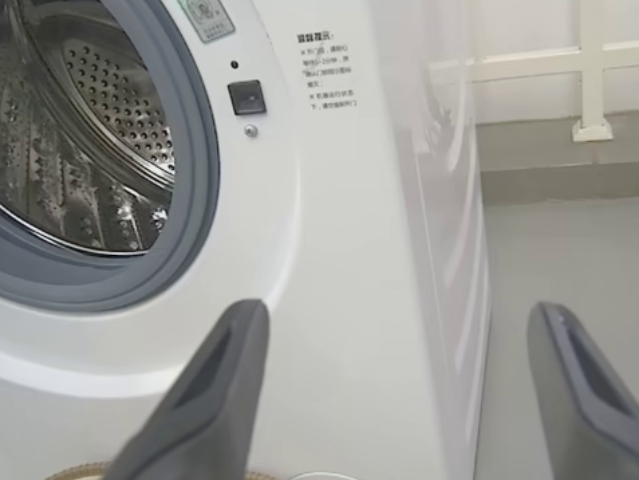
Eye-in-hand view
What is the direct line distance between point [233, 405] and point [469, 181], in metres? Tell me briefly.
Point [469, 181] lies at a distance from point [233, 405] of about 0.711 m.
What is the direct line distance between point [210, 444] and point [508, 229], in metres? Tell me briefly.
Point [508, 229] lies at a distance from point [210, 444] of about 1.190 m.
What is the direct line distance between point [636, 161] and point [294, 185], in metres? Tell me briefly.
Point [294, 185] lies at a distance from point [636, 161] of about 0.936 m.
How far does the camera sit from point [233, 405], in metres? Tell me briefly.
The depth of point [233, 405] is 0.088 m.
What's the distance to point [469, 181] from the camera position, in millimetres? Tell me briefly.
The distance from the camera to point [469, 181] is 768 mm.
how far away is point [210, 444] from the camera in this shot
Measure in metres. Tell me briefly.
Looking through the camera, point [210, 444] is about 0.082 m away.
